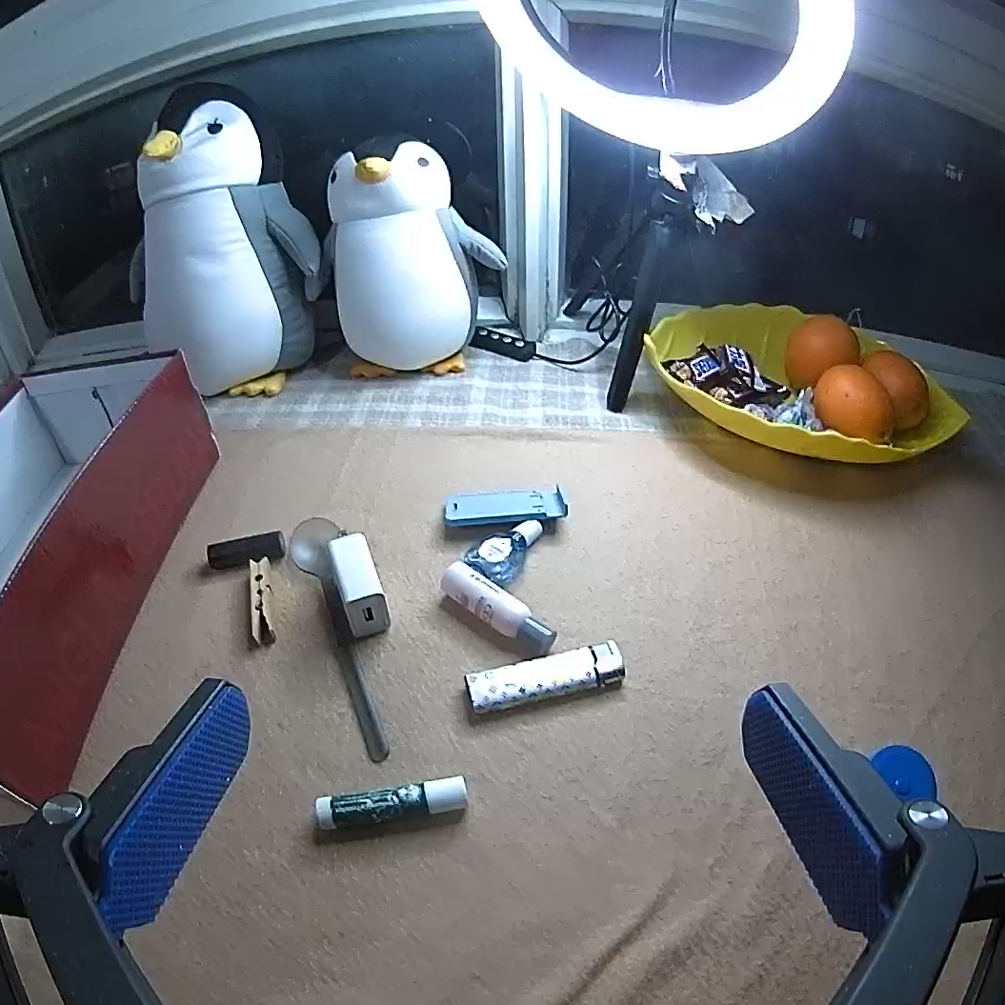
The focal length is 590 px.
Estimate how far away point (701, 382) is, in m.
0.449
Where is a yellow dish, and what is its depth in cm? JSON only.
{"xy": [757, 328], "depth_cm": 50.5}
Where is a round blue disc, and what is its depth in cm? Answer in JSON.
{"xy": [906, 771], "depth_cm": 22.9}
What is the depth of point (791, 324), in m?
0.500
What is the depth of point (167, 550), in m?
0.369
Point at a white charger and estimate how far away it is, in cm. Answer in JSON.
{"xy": [360, 591], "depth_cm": 30.4}
